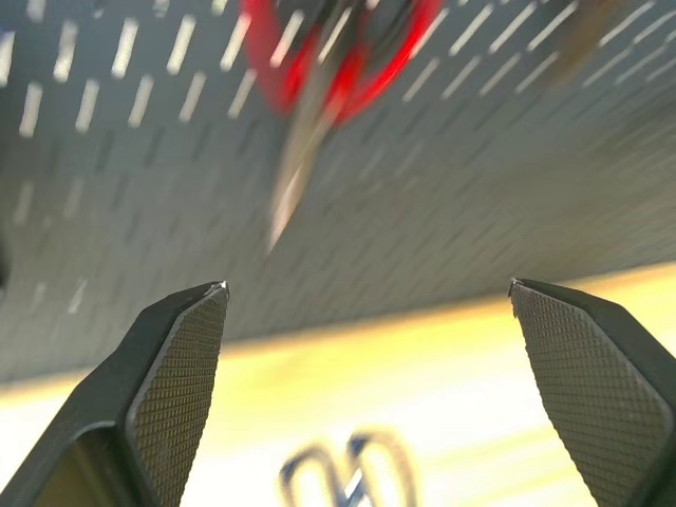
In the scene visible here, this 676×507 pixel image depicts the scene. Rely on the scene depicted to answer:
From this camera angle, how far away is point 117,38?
171 mm

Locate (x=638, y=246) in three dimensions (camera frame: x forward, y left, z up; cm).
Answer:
(39.0, -28.4, 0.7)

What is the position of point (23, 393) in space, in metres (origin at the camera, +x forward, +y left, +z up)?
(0.314, 0.240, -0.107)

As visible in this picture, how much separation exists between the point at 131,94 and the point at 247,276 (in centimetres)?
13.6

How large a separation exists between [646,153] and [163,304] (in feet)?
1.158

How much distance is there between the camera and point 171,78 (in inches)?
7.30

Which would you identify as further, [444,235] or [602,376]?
[444,235]

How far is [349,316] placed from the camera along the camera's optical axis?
349mm

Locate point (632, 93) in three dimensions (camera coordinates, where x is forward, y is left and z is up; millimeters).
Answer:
(262, -187, 102)

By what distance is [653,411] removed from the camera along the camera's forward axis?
0.196 ft

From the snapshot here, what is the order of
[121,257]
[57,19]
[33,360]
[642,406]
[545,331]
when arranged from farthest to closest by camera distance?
[33,360], [121,257], [57,19], [545,331], [642,406]

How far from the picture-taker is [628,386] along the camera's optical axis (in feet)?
0.210

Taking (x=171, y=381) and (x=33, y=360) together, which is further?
(x=33, y=360)

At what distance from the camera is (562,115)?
0.259 m

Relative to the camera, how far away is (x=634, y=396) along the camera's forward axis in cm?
6.3

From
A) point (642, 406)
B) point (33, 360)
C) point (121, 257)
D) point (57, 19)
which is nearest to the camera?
point (642, 406)

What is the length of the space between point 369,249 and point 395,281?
47 millimetres

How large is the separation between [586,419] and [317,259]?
0.228m

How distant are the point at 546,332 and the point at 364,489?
0.761ft

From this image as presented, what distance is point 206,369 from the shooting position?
8.8 centimetres

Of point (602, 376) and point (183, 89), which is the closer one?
point (602, 376)

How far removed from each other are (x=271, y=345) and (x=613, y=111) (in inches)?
11.78

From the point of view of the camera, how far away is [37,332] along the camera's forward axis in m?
0.277
